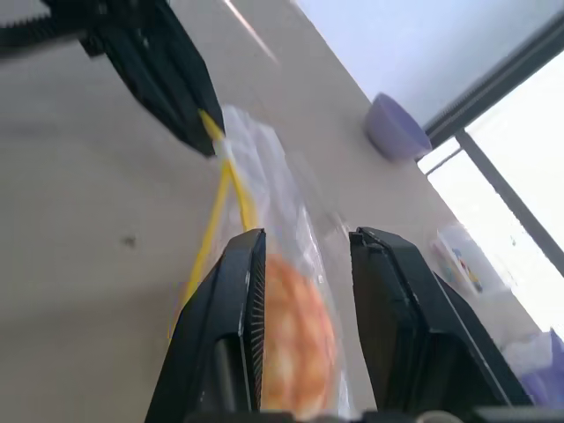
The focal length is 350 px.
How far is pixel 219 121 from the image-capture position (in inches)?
6.52

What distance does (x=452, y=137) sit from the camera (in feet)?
2.70

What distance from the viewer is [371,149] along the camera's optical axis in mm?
556

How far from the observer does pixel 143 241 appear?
20.4 centimetres

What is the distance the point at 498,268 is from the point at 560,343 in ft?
0.39

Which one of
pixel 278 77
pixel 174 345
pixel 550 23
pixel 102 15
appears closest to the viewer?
pixel 174 345

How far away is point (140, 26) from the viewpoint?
0.494 ft

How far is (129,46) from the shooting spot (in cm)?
15.0

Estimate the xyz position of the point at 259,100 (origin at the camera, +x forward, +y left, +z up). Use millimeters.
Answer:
(409, 21, 132)

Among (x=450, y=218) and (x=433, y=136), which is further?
(x=433, y=136)

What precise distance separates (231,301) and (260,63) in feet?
1.55

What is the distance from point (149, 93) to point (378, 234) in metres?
0.12

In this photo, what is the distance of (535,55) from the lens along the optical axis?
741 mm

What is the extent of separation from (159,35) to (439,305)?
0.15 metres

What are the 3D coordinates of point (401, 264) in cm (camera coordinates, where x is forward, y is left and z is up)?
(7.2, -2.6, -1.1)

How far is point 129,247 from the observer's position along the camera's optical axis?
0.20m

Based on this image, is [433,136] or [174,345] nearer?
[174,345]

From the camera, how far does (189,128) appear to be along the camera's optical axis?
15.9cm

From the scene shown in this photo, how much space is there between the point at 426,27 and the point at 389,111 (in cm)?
37.0

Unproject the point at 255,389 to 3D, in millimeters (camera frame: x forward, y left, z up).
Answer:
(67, 4, -35)

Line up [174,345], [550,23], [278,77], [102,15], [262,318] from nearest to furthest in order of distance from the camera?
1. [174,345]
2. [262,318]
3. [102,15]
4. [278,77]
5. [550,23]

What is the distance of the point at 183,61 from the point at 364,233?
0.11 m

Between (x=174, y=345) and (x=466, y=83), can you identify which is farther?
(x=466, y=83)
